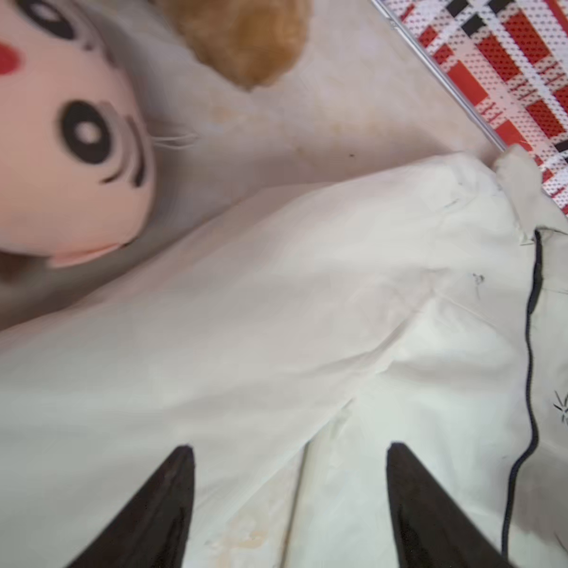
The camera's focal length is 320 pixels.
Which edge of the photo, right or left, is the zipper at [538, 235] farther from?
Left.
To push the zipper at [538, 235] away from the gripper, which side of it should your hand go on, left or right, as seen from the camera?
Left.
